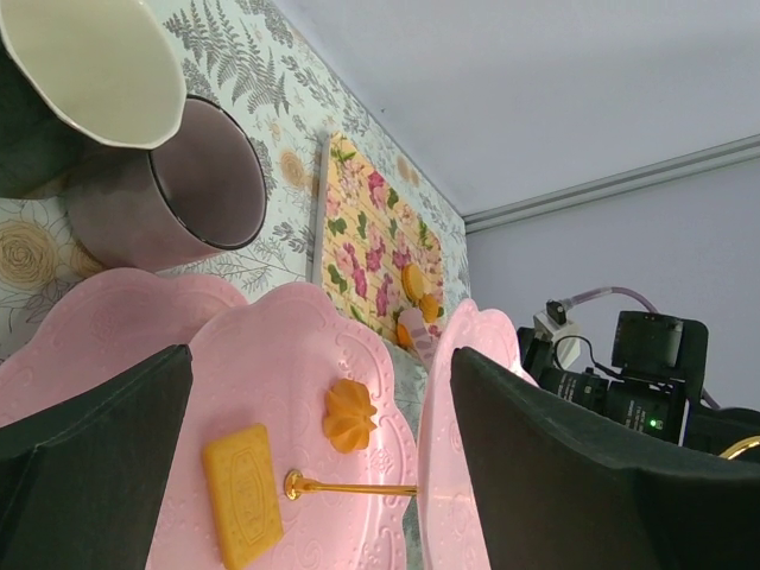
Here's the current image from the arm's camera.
Is the yellow biscuit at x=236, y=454 more than 4 cm distant from the gripper fingertips along a straight line?
Yep
Going sideways, which direction moves the gripper away from the orange sweet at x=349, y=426: right or left?
left
